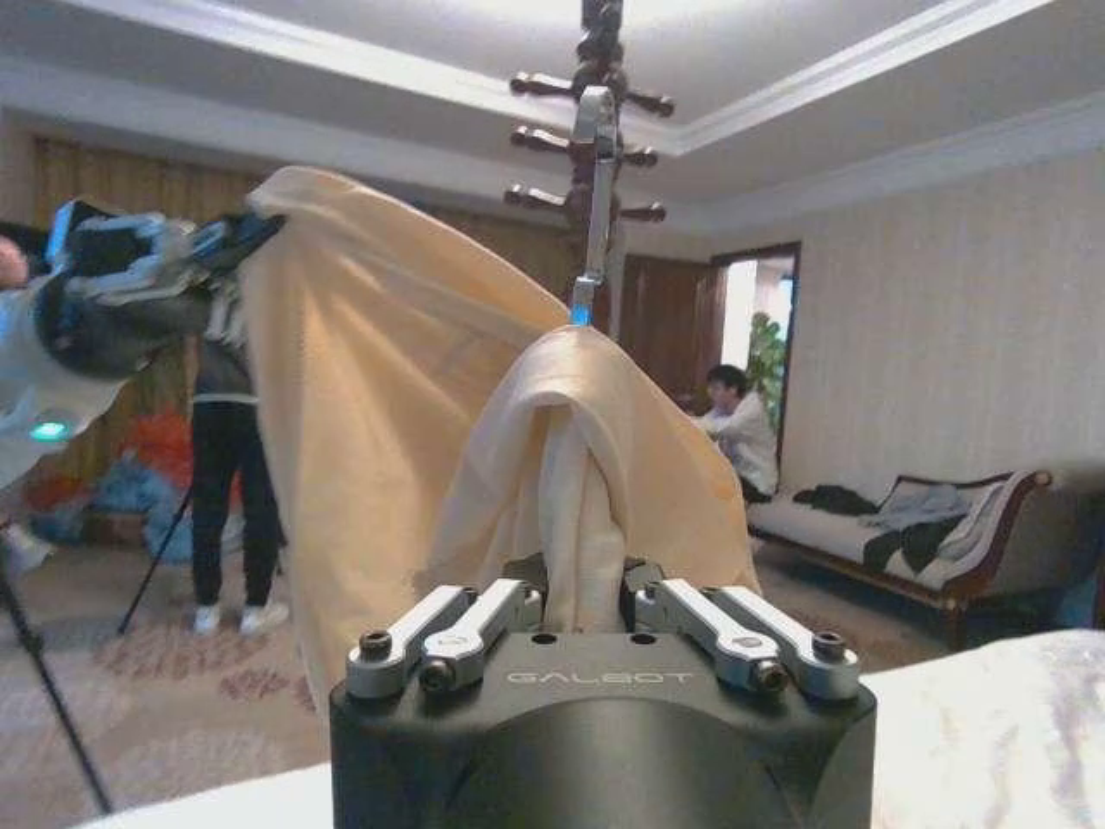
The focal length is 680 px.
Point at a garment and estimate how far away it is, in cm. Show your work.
Location: (743, 432)
Edge pixels: (731, 414), (771, 495)
Size in pixels = √((771 - 731)² + (495 - 414)²) = 90 px
Real size ≈ 55.6 cm
Distance from the camera = focal length × real size / size in pixels = 680 × 55.6 / 90 = 420.1 cm
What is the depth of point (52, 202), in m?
3.961
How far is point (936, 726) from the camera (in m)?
0.974
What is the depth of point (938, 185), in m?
3.697
